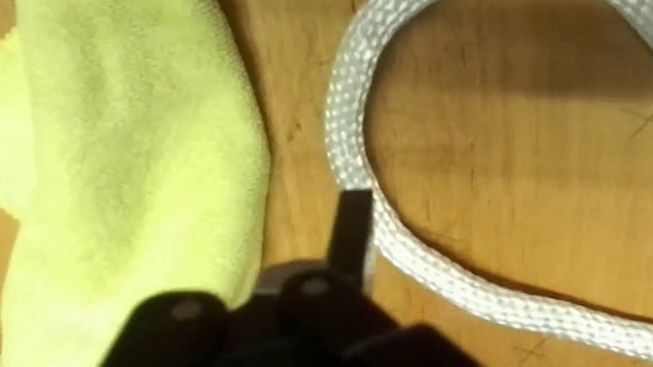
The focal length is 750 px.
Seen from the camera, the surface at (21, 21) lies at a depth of 0.23 meters.
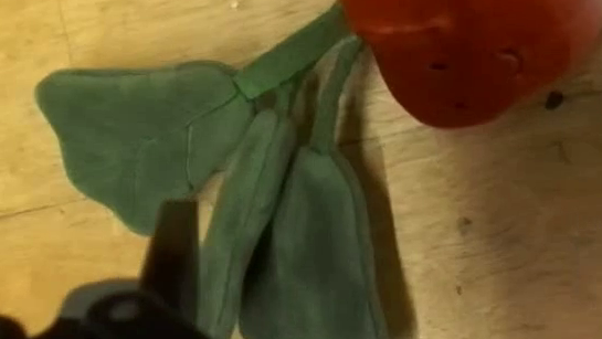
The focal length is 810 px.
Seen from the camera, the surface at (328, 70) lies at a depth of 0.25 meters.
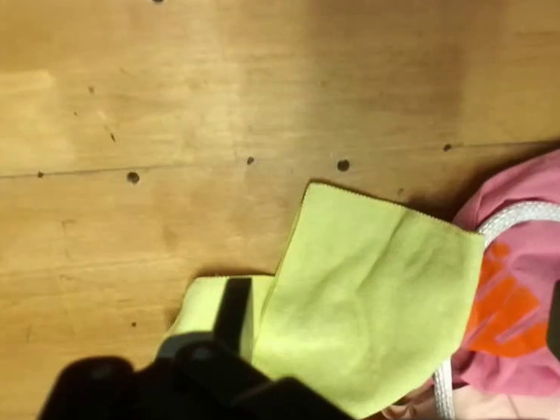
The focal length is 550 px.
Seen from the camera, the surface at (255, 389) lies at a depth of 0.10 meters.
